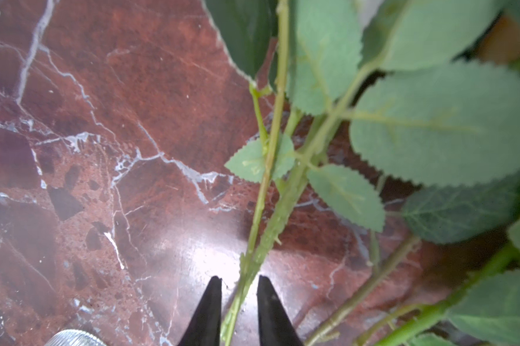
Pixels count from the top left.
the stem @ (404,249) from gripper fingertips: 8.3 centimetres.
